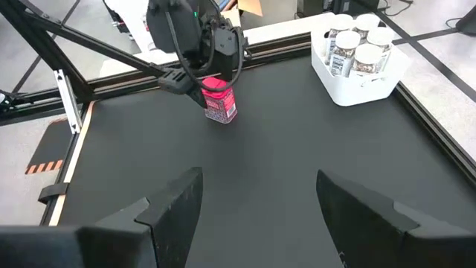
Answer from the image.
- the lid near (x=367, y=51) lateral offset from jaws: right 22.9cm
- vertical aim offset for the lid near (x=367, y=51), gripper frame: up 4.4cm
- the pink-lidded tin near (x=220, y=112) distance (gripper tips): 40.8cm
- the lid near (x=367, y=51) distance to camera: 44.9cm
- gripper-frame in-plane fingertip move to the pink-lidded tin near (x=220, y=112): left 5.2cm and down 7.8cm
